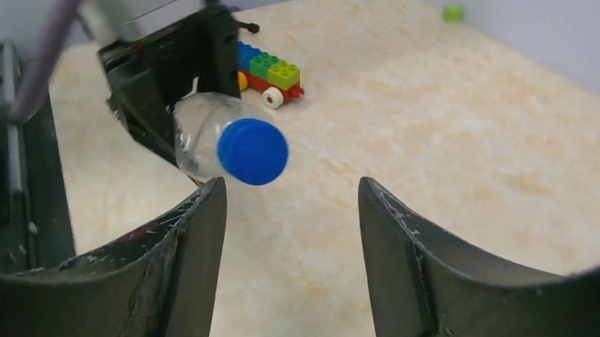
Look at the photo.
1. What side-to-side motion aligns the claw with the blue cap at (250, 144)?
Left 2.0 centimeters
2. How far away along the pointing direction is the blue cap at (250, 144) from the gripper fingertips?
3.0 centimeters
